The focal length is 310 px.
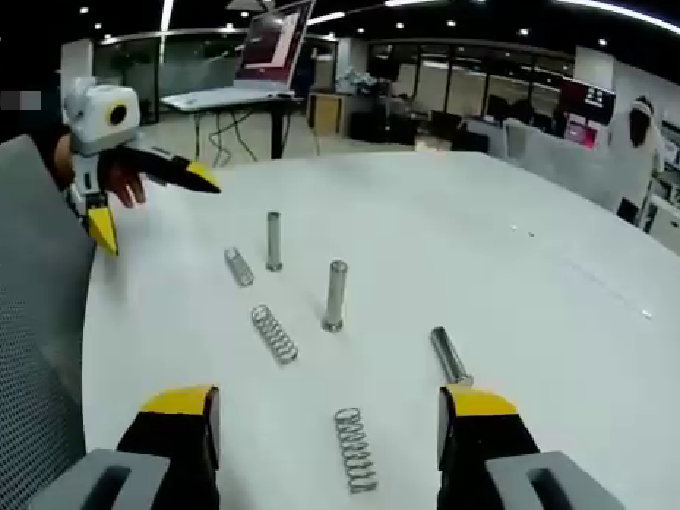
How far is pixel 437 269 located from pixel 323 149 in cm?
395.8

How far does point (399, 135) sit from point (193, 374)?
5.175 metres

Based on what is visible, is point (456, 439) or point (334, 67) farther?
point (334, 67)

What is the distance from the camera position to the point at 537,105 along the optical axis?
142.18 inches

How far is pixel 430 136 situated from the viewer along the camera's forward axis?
4.563m

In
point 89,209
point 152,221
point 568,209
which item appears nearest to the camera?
point 89,209

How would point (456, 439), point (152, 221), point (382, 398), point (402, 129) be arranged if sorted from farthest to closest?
point (402, 129) > point (152, 221) > point (382, 398) > point (456, 439)

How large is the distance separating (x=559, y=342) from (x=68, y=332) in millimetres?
485

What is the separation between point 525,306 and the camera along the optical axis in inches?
11.23

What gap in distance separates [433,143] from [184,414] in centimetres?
501.0

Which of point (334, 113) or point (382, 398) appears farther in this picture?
point (334, 113)

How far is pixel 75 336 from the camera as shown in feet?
0.717

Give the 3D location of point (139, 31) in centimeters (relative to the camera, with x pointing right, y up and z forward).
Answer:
(-340.3, 398.0, 349.5)

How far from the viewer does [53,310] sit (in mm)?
209

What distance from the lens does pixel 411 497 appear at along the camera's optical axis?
0.127 metres

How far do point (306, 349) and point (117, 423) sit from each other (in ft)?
0.483

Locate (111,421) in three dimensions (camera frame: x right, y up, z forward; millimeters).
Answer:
(-146, -109, 139)

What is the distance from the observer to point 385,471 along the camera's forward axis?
142mm

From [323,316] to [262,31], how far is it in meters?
0.851

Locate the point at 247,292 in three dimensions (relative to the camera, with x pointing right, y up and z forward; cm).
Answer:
(-8.3, -3.4, 27.1)

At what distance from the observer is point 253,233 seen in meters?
0.369

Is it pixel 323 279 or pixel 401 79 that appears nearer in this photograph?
pixel 323 279

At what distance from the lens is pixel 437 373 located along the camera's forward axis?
20.8 cm
